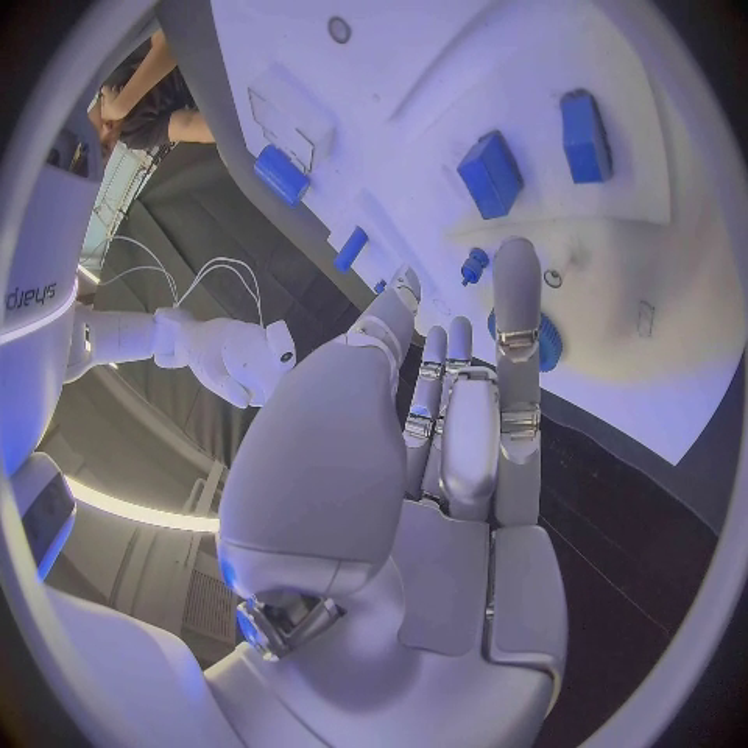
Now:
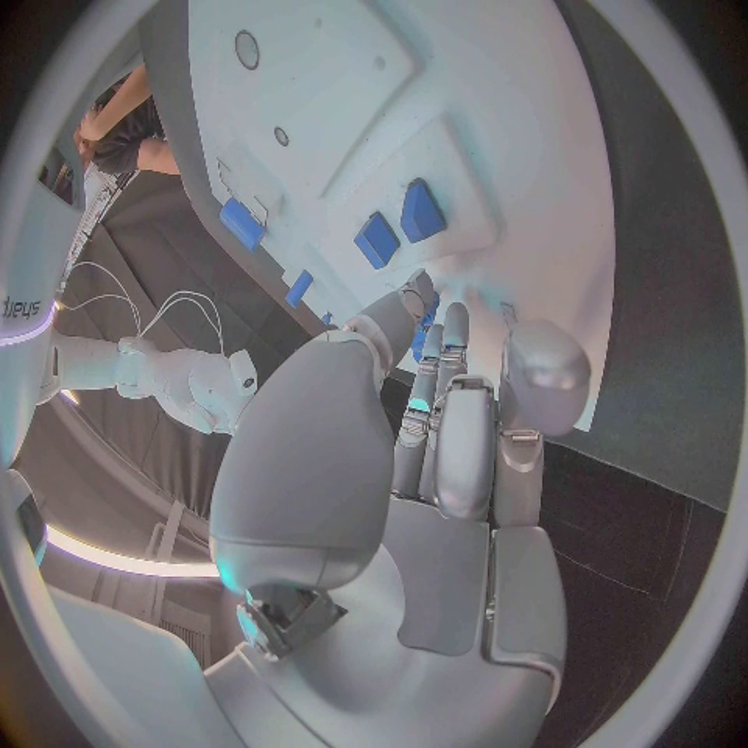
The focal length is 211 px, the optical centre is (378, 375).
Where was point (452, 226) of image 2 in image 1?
[621, 179]
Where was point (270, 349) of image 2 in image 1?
[312, 319]
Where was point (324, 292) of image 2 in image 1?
[381, 255]
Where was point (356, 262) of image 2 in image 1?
[435, 214]
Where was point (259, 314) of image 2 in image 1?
[301, 281]
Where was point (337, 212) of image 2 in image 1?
[418, 139]
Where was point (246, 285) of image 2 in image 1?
[288, 252]
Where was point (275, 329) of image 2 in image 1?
[317, 297]
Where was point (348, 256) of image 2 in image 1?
[424, 206]
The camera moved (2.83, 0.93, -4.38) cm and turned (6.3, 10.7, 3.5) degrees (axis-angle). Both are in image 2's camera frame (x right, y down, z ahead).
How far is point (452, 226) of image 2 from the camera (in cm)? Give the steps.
Match in image 1: (621, 179)
Lens distortion: too large to triangulate
Depth ≈ 8.9 cm
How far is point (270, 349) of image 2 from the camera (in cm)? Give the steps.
Match in image 1: (312, 319)
Lens distortion: too large to triangulate
Depth ≈ 121.8 cm
